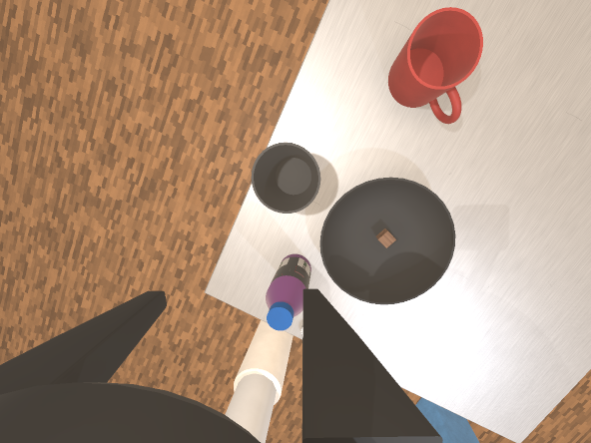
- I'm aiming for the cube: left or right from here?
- Right
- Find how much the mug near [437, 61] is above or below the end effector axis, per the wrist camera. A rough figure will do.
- Up 0.18 meters
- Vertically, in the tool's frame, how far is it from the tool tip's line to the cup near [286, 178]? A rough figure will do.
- Up 0.03 meters
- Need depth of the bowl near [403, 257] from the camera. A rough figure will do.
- 0.43 meters
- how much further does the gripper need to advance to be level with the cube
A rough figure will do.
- 0.27 meters
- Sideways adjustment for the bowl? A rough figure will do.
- Right 0.19 meters
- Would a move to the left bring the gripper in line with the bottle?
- No
